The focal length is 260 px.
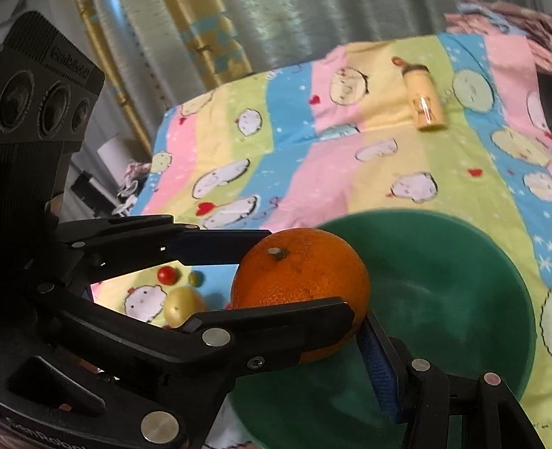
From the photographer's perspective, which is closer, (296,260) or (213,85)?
(296,260)

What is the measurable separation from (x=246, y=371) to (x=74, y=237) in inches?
3.97

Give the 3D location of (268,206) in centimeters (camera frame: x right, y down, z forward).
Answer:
(-1.1, -2.8, 41.2)

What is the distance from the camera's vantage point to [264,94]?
24.42 inches

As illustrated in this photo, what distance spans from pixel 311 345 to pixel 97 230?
0.371ft

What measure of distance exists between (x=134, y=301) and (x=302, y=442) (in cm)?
33.7

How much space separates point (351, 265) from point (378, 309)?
14.5cm

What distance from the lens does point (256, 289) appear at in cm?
9.7

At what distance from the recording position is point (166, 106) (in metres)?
1.11

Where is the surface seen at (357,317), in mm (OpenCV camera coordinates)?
(31, 35, 91)

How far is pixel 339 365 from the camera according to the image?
0.19 metres

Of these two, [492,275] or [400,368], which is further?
[492,275]

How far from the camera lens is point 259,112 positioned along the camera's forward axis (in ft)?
2.10

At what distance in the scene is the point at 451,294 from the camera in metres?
0.18

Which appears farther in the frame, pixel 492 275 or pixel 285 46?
pixel 285 46

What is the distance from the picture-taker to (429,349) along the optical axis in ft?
0.54

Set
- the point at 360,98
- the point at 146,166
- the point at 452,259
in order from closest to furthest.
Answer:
the point at 452,259
the point at 360,98
the point at 146,166

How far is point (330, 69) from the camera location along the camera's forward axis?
527mm

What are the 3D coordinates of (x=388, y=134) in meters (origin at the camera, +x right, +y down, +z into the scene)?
(0.221, -0.185, 0.465)

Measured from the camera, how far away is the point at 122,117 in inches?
46.96

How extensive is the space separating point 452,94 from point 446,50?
0.12 meters

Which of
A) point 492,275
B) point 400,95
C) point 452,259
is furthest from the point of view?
point 400,95

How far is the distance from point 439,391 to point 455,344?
0.15 m
